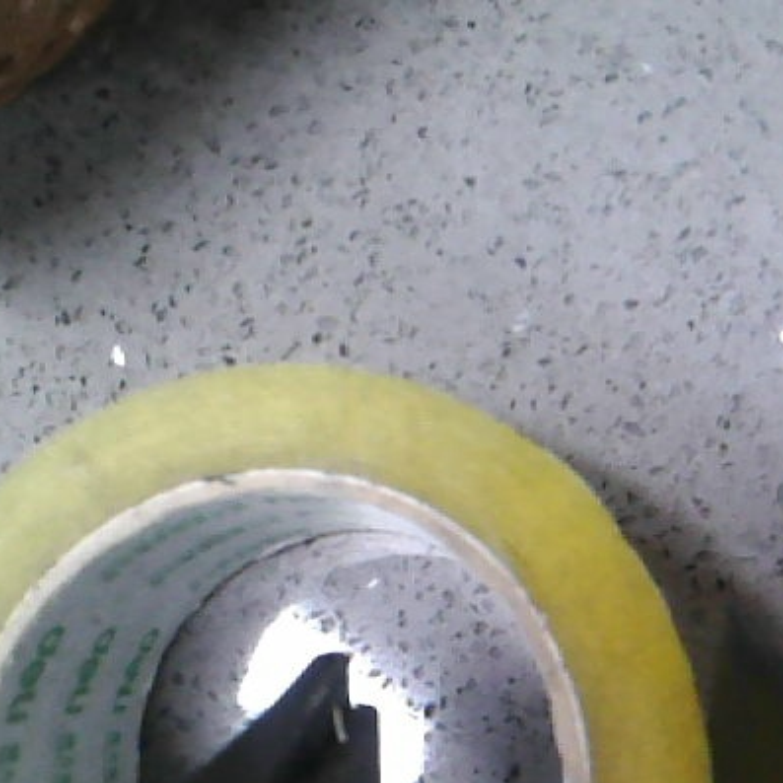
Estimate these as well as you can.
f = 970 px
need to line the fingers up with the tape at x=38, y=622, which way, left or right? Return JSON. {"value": "left"}
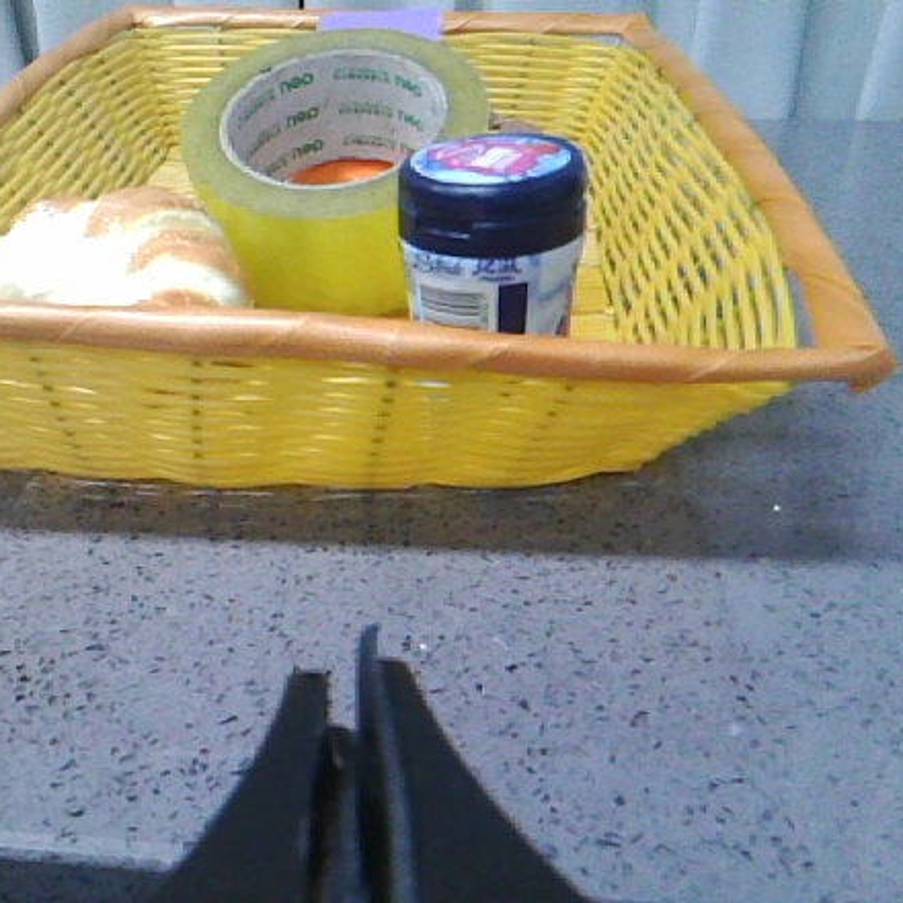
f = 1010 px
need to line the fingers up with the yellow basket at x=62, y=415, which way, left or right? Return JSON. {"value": "left"}
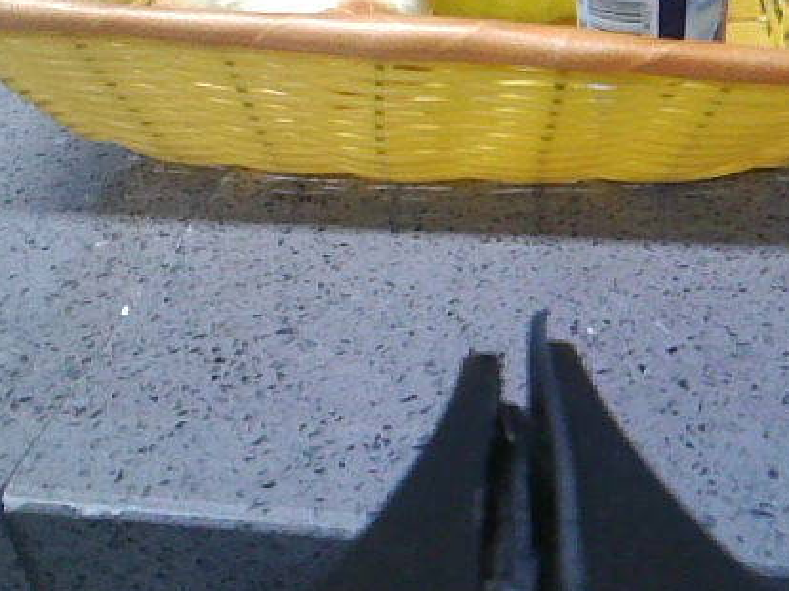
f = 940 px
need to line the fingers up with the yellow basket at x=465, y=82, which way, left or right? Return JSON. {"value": "left"}
